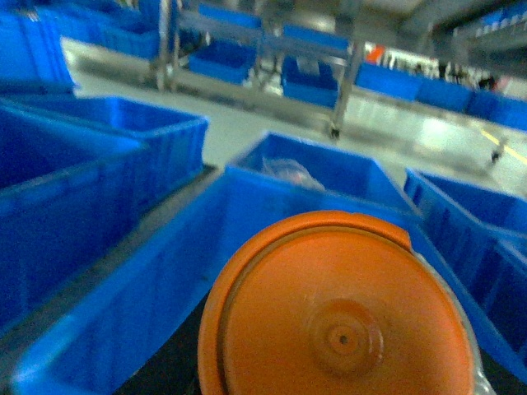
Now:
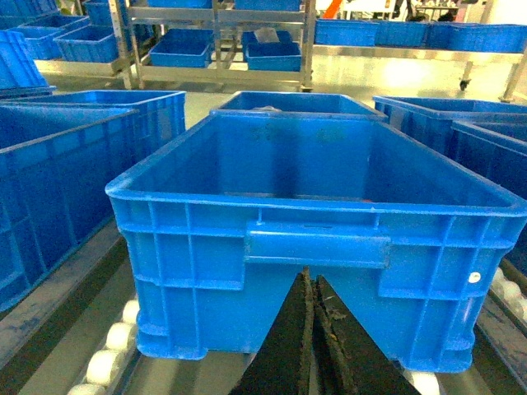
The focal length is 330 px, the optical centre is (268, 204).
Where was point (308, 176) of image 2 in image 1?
hidden
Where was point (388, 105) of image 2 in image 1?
[420, 187]
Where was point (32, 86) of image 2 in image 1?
[54, 82]
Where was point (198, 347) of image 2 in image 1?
out of view
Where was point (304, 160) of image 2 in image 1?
hidden
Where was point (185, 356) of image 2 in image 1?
out of view
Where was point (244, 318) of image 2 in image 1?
out of view
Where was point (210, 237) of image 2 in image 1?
out of view
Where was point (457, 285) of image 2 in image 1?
out of view
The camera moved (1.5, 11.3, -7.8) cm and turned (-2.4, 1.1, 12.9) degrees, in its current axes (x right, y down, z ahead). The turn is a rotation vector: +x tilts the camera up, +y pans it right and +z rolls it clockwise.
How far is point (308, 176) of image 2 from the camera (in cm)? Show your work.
Match in image 1: hidden, so can't triangulate
Depth ≈ 65.4 cm
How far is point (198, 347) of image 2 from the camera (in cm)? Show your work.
Match in image 1: out of view, so can't triangulate
Depth ≈ 28.9 cm
